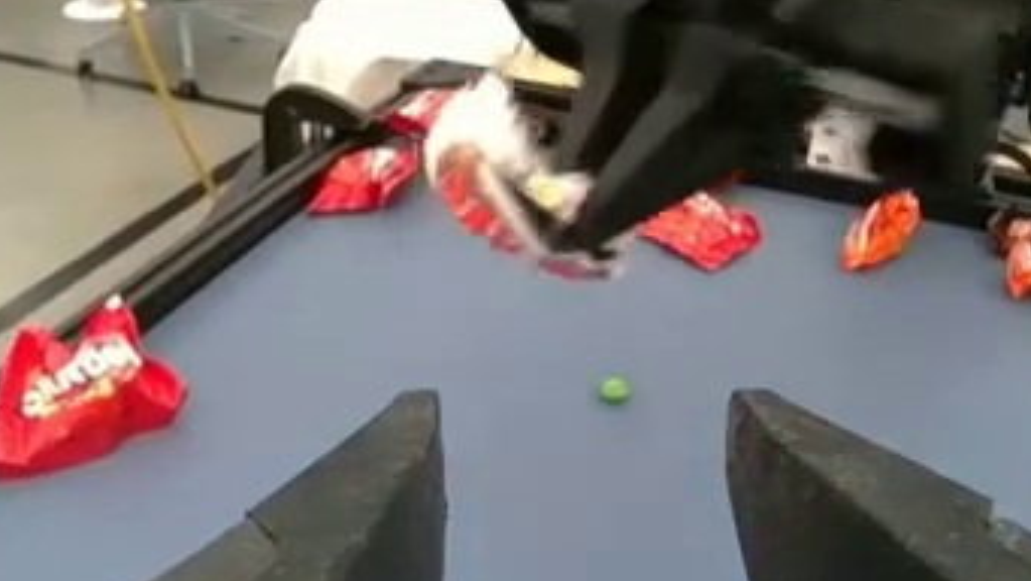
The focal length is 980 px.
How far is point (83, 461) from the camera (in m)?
0.394
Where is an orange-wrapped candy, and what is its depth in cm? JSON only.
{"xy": [884, 228], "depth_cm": 57.2}
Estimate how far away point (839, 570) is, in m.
0.078
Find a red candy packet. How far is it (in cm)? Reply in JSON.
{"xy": [89, 394], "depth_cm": 39.1}
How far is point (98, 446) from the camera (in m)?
0.395
